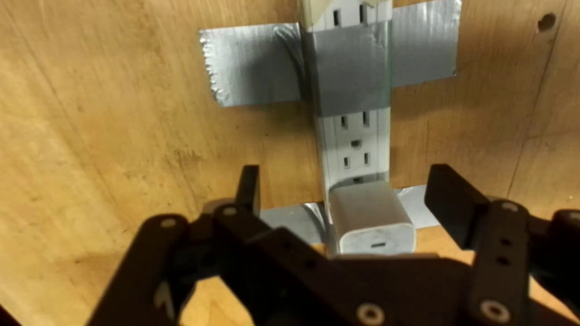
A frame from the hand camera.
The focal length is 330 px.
Estimate the camera's range to the bare outlets at pixel 355,144. Reply in plain English. -> Its depth is about 8.3 inches.
Okay, the charger at pixel 371,222 versus the tabletop at pixel 113,113: which one's closer to the camera? Reply in plain English. -> That's the charger.
Which is closest to the camera between the surface at 472,45 and the surface at 408,257? Reply in plain English. -> The surface at 408,257 sits closer.
The adapter at pixel 333,147 and the tabletop at pixel 113,113: distance? Reply in plain English. -> About 5.7 inches apart.
For my depth test, please say which of the surface at 81,186 and the surface at 283,87 is the farther object. Reply in plain English. -> I think the surface at 81,186.
What's the distance from my viewpoint to the surface at 287,117? Reply in plain English. -> 8.9 inches, roughly.
